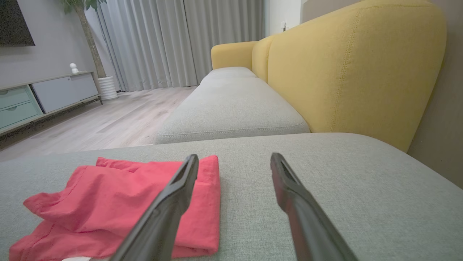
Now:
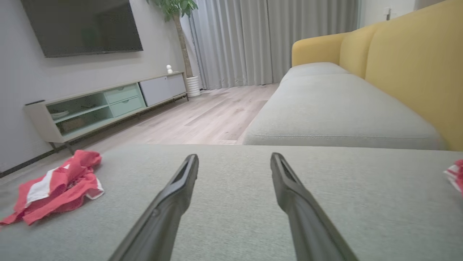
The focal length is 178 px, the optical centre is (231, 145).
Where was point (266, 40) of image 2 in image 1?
[187, 43]
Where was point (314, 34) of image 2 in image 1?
[230, 40]
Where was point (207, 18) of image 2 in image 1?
[120, 14]
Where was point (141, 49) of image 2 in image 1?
[32, 44]
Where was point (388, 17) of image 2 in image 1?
[284, 30]
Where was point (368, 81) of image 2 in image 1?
[270, 83]
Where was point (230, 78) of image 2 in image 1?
[152, 80]
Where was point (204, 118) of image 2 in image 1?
[122, 123]
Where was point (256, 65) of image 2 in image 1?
[179, 67]
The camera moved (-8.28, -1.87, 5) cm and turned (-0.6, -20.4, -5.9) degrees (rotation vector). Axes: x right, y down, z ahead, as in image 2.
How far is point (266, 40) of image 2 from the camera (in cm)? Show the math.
In image 1: (187, 43)
Lens distortion: small
With the camera's turn undone = (187, 43) rotated by (0.6, 20.4, 5.9) degrees = (262, 41)
Shift in x = 262 - 266 = -4 px, too small to triangulate
Estimated depth ≈ 316.0 cm
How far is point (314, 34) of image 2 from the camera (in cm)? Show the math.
In image 1: (230, 40)
Lens distortion: small
With the camera's turn undone = (230, 40) rotated by (0.6, 20.4, 5.9) degrees = (308, 33)
Shift in x = 308 - 314 = -6 px, too small to triangulate
Estimated depth ≈ 288.7 cm
